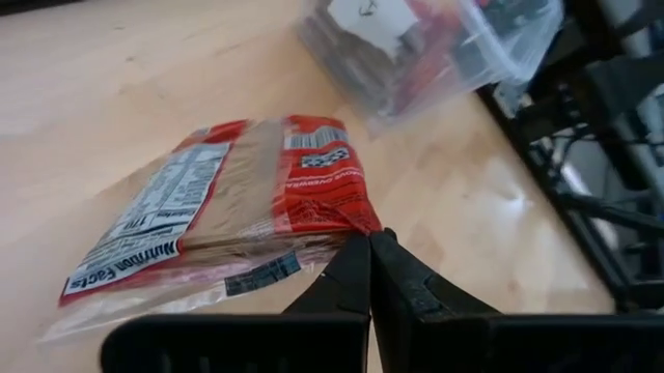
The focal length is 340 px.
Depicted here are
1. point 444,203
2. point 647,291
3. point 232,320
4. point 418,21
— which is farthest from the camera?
point 647,291

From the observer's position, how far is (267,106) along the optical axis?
0.922 ft

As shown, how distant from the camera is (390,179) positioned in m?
0.344

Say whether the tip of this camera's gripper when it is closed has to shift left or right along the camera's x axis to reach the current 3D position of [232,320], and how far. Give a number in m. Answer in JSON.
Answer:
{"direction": "left", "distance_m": 0.021}

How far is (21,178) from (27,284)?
5.5cm

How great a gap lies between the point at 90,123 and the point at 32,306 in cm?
10.4

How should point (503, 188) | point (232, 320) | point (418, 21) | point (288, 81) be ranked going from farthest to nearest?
point (503, 188)
point (288, 81)
point (418, 21)
point (232, 320)

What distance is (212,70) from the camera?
0.260 meters

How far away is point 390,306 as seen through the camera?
0.236 feet

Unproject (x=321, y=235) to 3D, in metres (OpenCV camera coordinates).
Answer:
(-0.005, 0.016, 0.115)

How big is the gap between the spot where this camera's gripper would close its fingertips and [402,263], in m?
0.032

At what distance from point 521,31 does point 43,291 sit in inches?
17.27

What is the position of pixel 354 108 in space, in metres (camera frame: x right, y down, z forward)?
(0.020, -0.083, 0.343)

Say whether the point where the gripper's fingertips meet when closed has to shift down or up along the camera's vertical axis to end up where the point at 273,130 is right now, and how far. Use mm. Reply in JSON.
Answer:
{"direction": "up", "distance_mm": 53}

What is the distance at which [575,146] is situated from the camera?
2.329 ft

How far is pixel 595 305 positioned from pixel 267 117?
1.972 ft

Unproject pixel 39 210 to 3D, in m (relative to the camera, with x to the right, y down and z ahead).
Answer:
(-0.156, 0.011, 0.175)

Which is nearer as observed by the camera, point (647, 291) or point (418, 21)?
point (418, 21)

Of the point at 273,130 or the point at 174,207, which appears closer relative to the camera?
the point at 174,207

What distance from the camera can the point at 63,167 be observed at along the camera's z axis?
0.187m

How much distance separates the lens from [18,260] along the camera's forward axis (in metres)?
0.165

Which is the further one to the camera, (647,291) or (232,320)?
(647,291)

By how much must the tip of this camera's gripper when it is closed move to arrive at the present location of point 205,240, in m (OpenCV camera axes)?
(-0.057, 0.000, 0.012)

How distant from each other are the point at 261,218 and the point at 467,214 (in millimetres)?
337

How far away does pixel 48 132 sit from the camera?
7.38 inches

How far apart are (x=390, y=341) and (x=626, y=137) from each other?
95.7cm

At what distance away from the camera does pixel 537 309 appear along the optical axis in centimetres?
43.6
